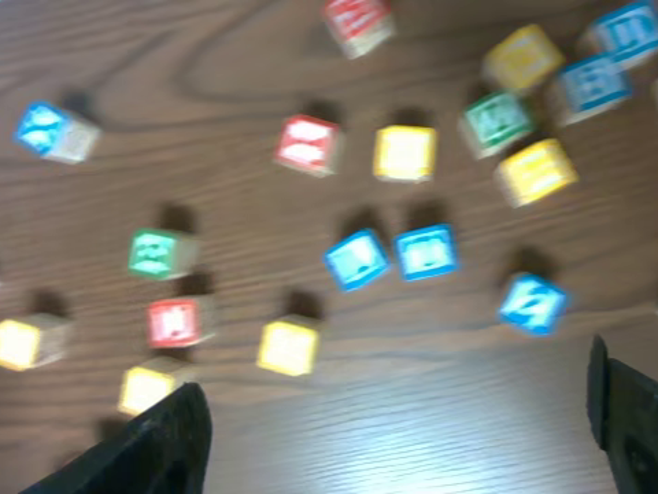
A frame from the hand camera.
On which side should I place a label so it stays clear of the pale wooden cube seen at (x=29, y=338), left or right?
Right

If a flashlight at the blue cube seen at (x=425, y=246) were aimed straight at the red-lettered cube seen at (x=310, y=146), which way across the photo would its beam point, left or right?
Left

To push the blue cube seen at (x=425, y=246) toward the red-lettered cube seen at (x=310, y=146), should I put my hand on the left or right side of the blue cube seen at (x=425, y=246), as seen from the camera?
Right

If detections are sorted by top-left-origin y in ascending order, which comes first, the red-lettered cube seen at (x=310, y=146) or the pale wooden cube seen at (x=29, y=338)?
The red-lettered cube

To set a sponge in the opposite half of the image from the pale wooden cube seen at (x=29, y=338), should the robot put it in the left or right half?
Right

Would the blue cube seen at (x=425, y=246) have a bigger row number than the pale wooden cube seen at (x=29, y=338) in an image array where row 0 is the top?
No

